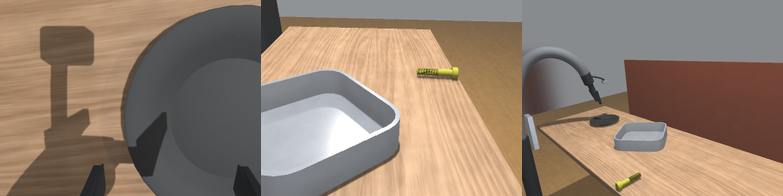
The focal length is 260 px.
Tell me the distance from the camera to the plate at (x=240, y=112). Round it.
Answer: Somewhere near 0.25 metres.
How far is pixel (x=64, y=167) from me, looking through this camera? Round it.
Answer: I'd say 0.30 metres.
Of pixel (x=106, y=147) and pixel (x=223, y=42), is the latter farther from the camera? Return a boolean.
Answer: False
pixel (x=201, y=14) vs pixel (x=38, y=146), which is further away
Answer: Pixel (x=38, y=146) sits farther back.
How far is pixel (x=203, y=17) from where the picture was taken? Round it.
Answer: Around 0.23 metres.
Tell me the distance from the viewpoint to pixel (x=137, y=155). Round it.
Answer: 0.26 metres from the camera.
